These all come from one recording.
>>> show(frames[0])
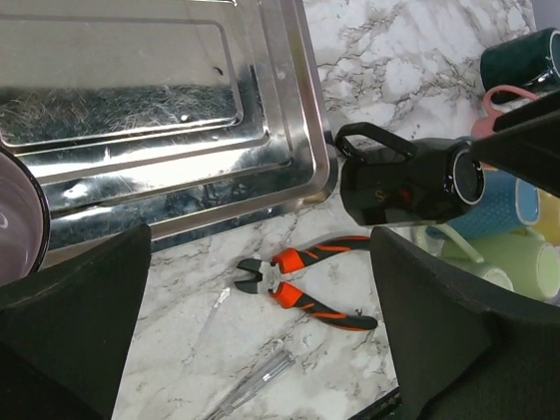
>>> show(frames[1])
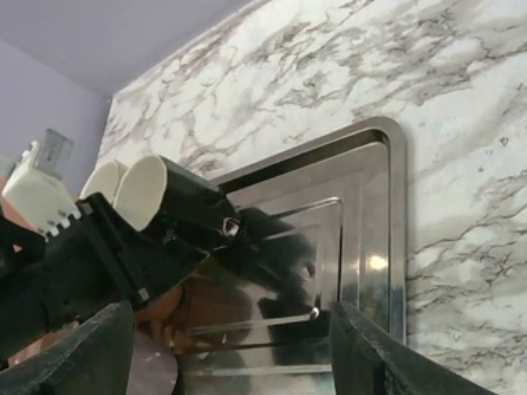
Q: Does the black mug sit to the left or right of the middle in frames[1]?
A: left
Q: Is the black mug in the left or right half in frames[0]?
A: right
